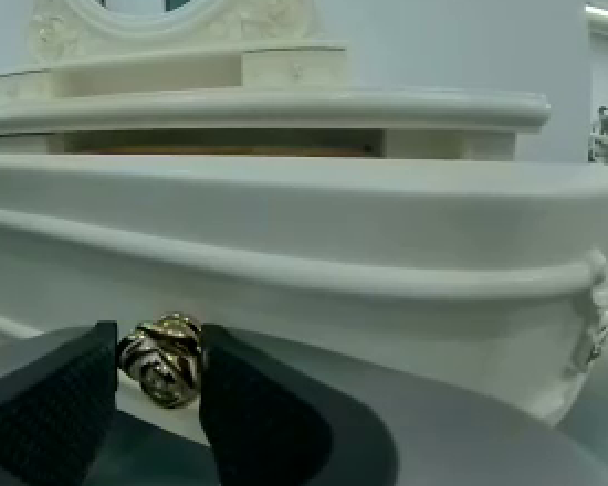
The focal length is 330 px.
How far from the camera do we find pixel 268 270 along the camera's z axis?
110mm

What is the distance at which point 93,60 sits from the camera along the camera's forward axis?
0.46 m

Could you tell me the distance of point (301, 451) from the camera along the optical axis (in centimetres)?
7.6

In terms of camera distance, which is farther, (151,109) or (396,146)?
(396,146)

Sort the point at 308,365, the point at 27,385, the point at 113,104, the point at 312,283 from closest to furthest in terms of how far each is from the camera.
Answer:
the point at 27,385 → the point at 308,365 → the point at 312,283 → the point at 113,104

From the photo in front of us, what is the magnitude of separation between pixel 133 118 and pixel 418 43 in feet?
2.03

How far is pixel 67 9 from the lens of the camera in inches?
18.69

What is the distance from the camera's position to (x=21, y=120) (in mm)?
229

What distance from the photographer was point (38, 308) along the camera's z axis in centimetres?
11.4

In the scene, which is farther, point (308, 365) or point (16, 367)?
point (308, 365)

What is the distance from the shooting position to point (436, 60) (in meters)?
0.65

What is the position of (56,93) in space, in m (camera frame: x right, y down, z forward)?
(-0.462, -0.282, 0.473)

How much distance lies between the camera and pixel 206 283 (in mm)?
112

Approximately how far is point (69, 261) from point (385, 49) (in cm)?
69.5

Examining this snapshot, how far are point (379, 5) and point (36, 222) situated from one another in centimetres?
72.1

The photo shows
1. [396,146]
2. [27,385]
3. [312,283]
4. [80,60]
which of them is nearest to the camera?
[27,385]

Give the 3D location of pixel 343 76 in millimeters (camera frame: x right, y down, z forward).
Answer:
(79, -261, 521)

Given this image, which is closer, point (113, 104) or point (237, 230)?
point (237, 230)

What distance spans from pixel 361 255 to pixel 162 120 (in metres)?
0.21

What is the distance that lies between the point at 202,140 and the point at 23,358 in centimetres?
24.3

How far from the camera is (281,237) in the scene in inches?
4.30

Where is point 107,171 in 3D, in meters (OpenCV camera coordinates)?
(-0.066, -0.023, 0.099)

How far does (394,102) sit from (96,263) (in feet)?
0.77
